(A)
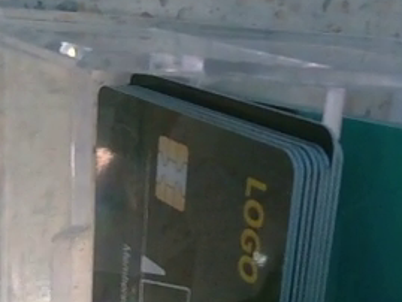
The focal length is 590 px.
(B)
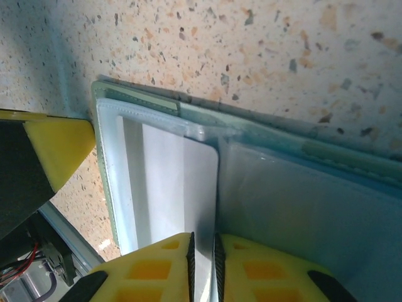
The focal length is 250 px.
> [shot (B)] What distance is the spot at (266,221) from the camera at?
~78 millimetres.
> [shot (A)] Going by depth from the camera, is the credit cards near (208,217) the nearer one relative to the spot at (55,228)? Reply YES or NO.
YES.
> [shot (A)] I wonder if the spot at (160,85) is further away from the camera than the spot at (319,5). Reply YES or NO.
NO.
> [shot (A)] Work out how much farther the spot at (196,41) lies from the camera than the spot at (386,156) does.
~37 millimetres.
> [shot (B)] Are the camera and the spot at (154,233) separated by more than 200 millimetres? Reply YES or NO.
NO.
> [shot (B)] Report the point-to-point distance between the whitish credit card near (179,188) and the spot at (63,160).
~60 millimetres.
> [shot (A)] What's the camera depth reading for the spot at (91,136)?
~122 millimetres.
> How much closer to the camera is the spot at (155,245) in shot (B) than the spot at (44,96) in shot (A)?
41 millimetres.
